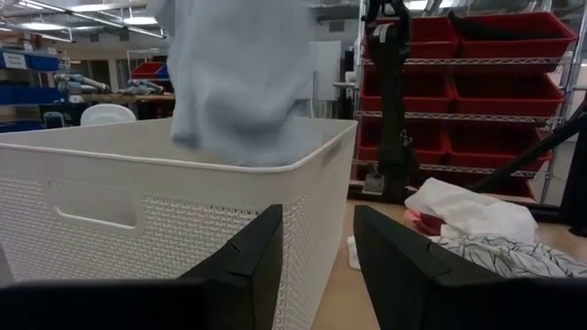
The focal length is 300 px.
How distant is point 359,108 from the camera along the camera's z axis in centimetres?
202.6

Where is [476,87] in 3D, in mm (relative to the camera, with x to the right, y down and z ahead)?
(1181, -523, 1923)

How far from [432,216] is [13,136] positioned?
63.2cm

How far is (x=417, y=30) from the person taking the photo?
196.6cm

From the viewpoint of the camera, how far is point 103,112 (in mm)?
2255

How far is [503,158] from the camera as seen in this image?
5.958 feet

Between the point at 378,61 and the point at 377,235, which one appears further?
the point at 378,61

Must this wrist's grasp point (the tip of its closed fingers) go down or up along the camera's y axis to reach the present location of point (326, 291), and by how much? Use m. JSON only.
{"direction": "down", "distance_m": 0.147}

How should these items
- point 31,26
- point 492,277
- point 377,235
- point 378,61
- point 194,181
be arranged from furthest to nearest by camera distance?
1. point 31,26
2. point 378,61
3. point 194,181
4. point 377,235
5. point 492,277

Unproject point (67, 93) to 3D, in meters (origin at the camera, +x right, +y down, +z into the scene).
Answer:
(-2.504, -0.818, 3.220)

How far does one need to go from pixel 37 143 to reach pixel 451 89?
6.778ft

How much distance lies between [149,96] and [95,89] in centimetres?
78.1

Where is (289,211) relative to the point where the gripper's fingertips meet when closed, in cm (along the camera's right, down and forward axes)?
(-1.4, 0.6, 5.9)

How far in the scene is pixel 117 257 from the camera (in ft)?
0.702

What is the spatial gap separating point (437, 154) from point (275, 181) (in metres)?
1.998

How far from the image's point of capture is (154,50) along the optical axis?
536.5 cm

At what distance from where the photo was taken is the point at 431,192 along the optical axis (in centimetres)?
63.1

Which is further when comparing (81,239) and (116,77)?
(116,77)

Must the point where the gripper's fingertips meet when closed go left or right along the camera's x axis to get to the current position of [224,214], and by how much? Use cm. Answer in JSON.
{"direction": "left", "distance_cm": 5.2}

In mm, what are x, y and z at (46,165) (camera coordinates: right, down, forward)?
(-175, -1, 206)

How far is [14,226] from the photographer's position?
0.245 m

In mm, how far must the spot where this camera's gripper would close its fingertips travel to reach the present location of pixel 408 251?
43

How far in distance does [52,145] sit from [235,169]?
26.8cm

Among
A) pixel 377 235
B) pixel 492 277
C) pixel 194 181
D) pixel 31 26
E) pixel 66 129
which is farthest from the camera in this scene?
pixel 31 26

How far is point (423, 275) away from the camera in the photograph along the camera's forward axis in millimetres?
62

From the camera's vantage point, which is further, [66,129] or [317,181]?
[66,129]

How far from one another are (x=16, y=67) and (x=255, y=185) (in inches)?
232.26
